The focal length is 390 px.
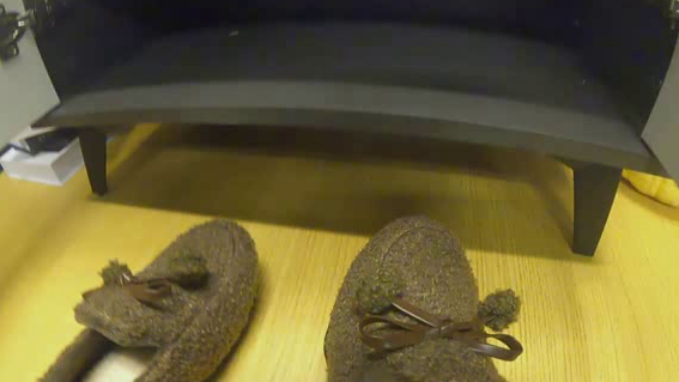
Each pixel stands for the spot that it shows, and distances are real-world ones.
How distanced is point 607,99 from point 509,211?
13.9cm

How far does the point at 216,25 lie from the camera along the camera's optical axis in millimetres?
401

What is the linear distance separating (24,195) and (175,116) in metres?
0.338

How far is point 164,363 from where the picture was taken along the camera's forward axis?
156mm

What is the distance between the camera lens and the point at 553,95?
0.750 feet

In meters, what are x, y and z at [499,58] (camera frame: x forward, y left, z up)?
(0.282, -0.132, 0.130)

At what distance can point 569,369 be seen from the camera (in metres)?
0.186

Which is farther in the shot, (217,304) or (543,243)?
(543,243)

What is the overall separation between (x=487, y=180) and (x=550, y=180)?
7.0 centimetres

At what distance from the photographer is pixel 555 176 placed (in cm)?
34.4

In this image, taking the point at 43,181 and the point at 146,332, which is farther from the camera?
the point at 43,181

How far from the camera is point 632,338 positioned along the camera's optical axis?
0.642ft

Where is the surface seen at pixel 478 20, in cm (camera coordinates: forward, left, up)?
(35.7, -14.8, 21.4)

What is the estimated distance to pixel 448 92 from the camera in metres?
0.226

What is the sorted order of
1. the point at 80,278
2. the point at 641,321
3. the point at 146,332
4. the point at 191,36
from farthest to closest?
the point at 191,36 → the point at 80,278 → the point at 641,321 → the point at 146,332

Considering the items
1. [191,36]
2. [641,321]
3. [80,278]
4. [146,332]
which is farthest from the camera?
[191,36]

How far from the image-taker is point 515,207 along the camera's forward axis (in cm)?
30.8

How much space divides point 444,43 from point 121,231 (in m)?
0.347

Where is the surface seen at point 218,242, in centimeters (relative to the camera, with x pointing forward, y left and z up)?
(22.8, 7.6, -3.5)

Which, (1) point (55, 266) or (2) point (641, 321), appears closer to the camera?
(2) point (641, 321)

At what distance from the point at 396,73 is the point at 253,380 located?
24.3cm

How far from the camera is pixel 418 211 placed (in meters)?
0.309

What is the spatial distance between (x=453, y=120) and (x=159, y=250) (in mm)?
249
